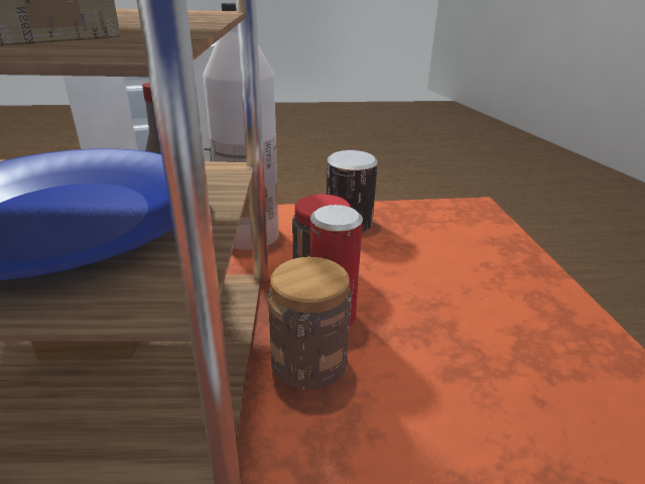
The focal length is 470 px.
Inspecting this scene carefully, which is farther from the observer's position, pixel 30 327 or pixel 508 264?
pixel 508 264

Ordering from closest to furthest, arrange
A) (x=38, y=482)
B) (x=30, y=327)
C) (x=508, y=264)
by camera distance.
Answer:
(x=30, y=327) < (x=38, y=482) < (x=508, y=264)

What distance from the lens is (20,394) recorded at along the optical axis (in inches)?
17.01

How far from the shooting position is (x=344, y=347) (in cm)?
44.1

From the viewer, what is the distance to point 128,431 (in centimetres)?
40.1

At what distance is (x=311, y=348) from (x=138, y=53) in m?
0.277

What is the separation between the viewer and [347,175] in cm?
66.3

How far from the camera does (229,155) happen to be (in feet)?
1.970

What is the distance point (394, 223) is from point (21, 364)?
52.3 centimetres

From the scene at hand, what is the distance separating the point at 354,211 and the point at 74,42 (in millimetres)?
293

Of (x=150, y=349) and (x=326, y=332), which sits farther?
(x=150, y=349)

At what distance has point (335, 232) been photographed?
456mm

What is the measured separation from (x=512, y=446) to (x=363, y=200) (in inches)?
15.08

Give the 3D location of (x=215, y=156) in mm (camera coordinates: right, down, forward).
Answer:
(-141, -112, 616)

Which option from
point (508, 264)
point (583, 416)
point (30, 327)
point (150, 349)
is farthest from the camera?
point (508, 264)

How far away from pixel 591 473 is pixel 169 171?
0.398 meters

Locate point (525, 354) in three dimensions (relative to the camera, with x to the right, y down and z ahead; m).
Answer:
(0.215, 0.119, 0.498)

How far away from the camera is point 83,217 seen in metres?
0.399

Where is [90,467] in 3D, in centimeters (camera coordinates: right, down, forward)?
(-18.4, 17.8, 37.1)

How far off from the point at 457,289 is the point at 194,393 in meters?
0.341

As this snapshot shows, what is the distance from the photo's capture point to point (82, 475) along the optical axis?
1.199 feet

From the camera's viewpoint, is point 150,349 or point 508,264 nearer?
point 150,349

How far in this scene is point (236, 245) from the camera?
668 mm
